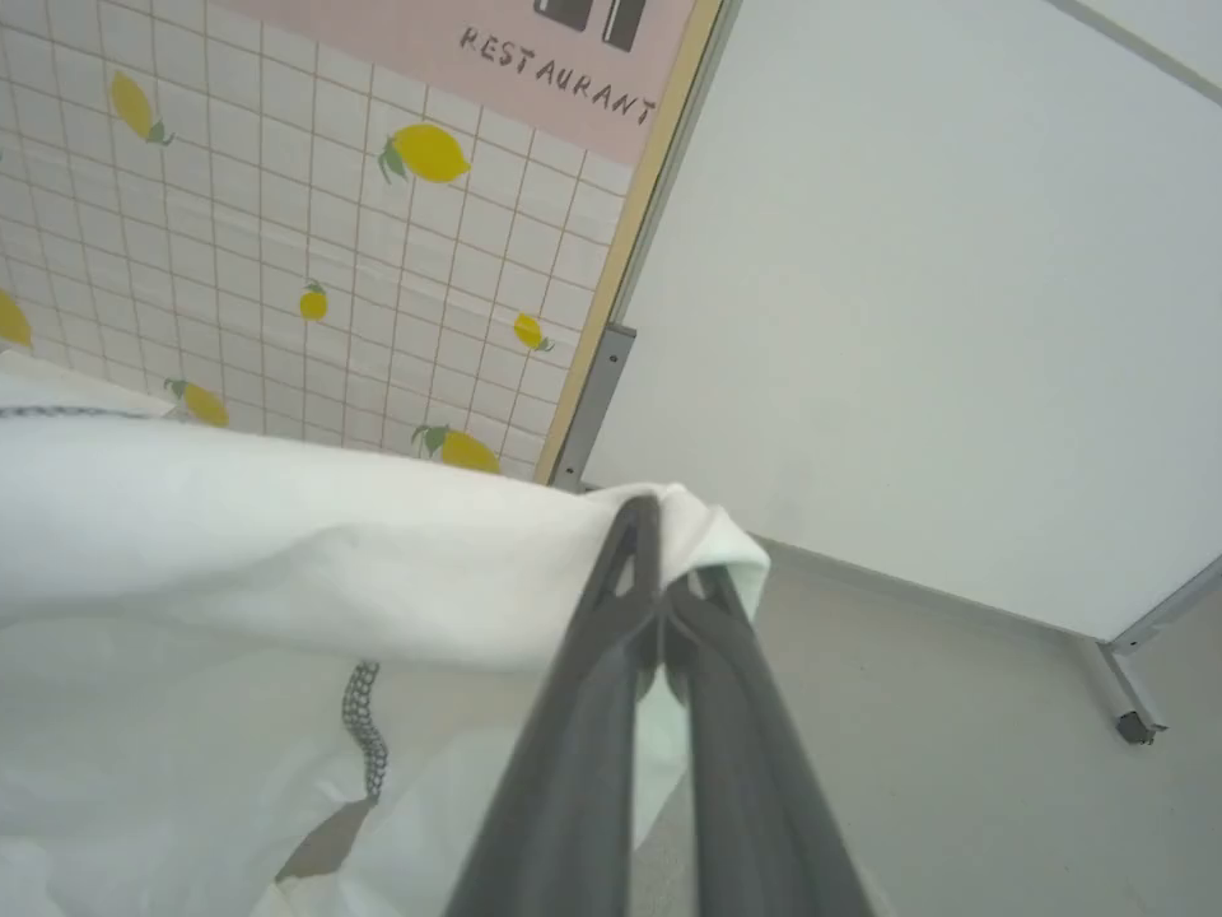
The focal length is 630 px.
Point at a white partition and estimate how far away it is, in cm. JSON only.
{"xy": [966, 317], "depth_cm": 84.3}
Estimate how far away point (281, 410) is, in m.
0.785
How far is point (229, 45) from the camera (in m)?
0.541
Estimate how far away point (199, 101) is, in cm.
57.0
